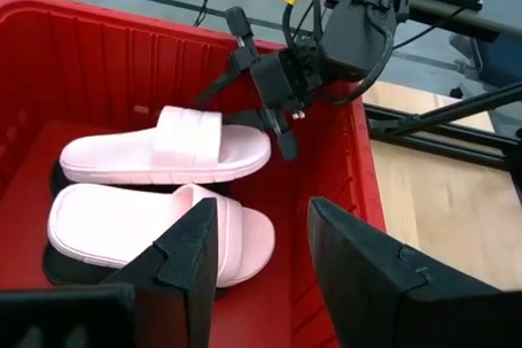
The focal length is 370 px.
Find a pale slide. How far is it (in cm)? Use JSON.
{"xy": [193, 151], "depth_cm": 40.3}
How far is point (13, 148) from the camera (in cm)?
48.9
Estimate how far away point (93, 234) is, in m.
0.366
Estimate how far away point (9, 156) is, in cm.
48.6
